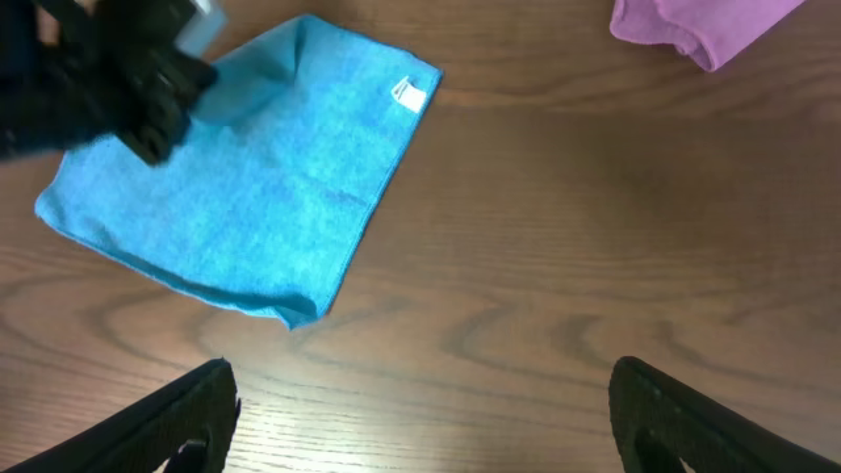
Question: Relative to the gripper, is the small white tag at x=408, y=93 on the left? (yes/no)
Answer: Yes.

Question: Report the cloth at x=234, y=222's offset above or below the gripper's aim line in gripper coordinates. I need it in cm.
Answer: 8.2 cm down.

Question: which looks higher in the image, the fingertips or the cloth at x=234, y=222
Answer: The cloth at x=234, y=222.

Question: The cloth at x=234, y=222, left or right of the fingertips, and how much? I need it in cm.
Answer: 17.0 cm left.

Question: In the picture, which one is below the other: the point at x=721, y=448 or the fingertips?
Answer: The point at x=721, y=448.

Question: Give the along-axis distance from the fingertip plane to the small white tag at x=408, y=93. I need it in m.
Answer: 0.344 m.

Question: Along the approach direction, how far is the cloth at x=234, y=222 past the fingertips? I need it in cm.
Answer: 29.0 cm.

